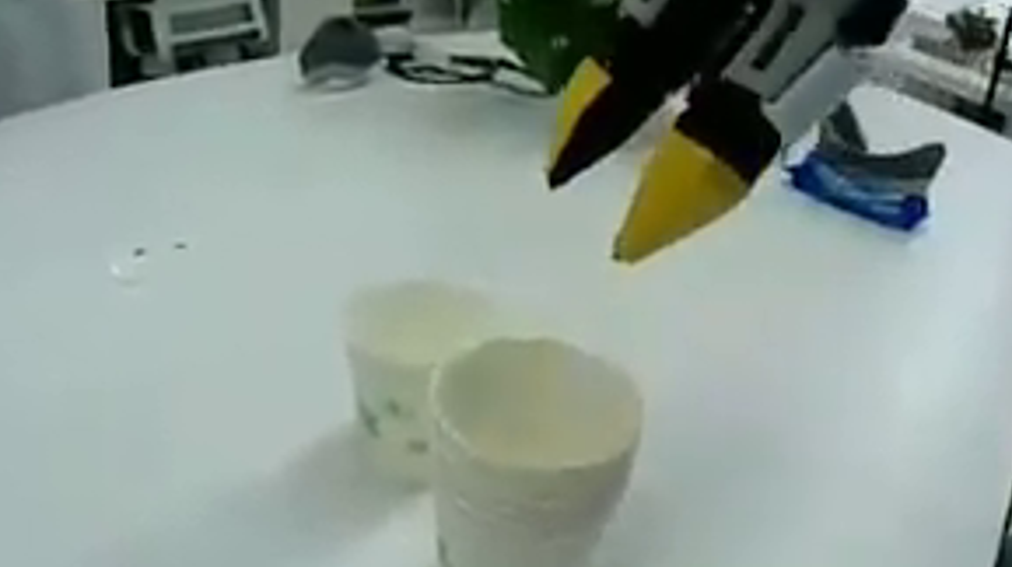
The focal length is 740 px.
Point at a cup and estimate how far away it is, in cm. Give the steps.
Location: (411, 330)
Endpoints: (364, 445), (438, 282)
Span in pixels = sqrt((438 - 364)^2 + (445 - 282)^2) = 179 px
Real span: about 8.9 cm
Depth = focal length * real span / span in pixels = 740 * 8.9 / 179 = 36.8 cm
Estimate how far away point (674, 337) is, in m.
0.512
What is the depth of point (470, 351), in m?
0.274
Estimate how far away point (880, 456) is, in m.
0.415
